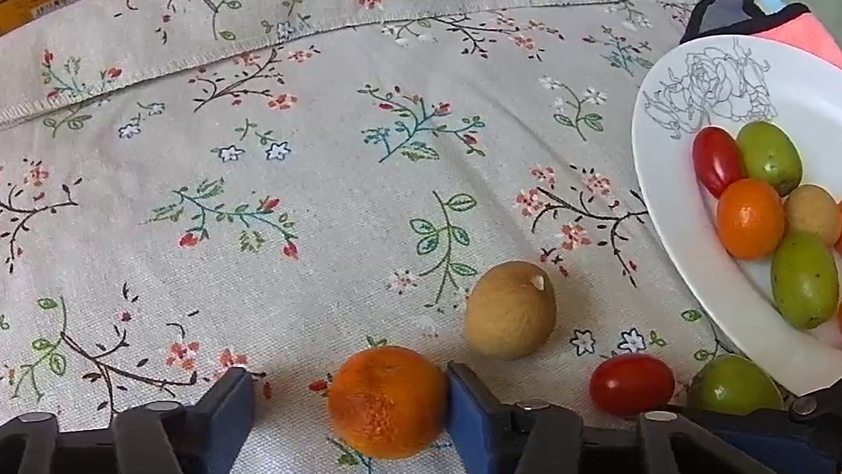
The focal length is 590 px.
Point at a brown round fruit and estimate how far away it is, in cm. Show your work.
Pixel: (511, 309)
Opposite edges: (511, 261), (511, 360)
Apparent size = 360 - 261 = 99 px
Real size ≈ 2.8 cm
Distance = focal length · real size / apparent size = 590 · 2.8 / 99 = 16.7 cm
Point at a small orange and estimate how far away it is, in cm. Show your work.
Pixel: (387, 401)
Opposite edges: (380, 459), (391, 346)
Apparent size = √((391 - 380)² + (459 - 346)²) = 114 px
Real size ≈ 2.9 cm
Distance = focal length · real size / apparent size = 590 · 2.9 / 114 = 15.0 cm
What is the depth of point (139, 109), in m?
0.24
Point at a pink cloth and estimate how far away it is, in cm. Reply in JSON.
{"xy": [824, 42], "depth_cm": 23.6}
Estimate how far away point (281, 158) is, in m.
0.22
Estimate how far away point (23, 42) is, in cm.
22.8
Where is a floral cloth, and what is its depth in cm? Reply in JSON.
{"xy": [273, 136], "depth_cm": 22.5}
